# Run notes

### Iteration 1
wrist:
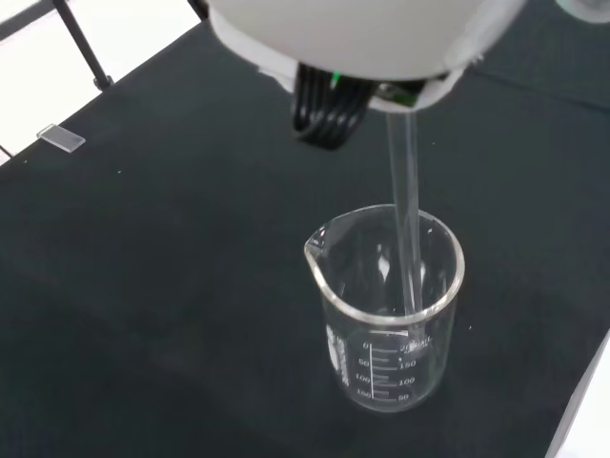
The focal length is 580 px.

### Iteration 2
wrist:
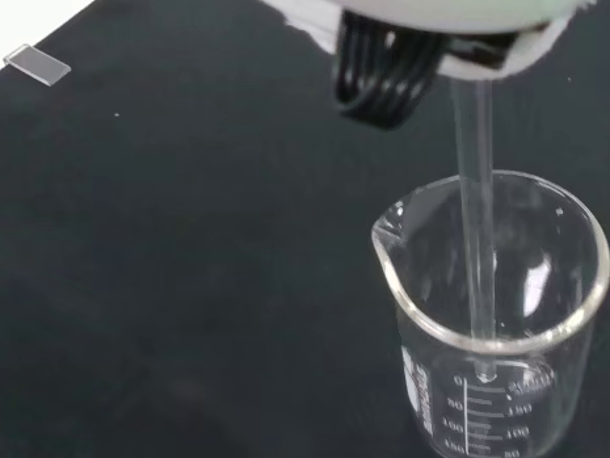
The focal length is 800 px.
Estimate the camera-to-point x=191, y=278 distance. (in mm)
Roughly 375 millimetres.
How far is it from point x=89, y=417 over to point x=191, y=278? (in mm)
Roughly 76 millimetres.
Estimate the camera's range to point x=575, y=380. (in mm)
Roughly 259 millimetres.
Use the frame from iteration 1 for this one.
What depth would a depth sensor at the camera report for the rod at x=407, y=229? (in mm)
Roughly 279 millimetres.
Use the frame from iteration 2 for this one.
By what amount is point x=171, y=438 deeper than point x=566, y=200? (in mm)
Roughly 77 millimetres.
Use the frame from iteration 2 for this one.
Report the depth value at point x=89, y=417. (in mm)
Roughly 337 millimetres.
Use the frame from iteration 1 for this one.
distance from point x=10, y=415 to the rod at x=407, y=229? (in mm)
Roughly 247 millimetres.
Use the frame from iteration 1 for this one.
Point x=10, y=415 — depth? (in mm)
Roughly 334 millimetres.
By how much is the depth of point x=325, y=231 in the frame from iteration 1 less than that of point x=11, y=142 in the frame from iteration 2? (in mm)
178 millimetres.
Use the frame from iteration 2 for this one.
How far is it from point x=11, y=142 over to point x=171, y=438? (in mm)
Roughly 218 millimetres.
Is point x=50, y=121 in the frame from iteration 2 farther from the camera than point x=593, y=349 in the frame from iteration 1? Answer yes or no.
Yes.
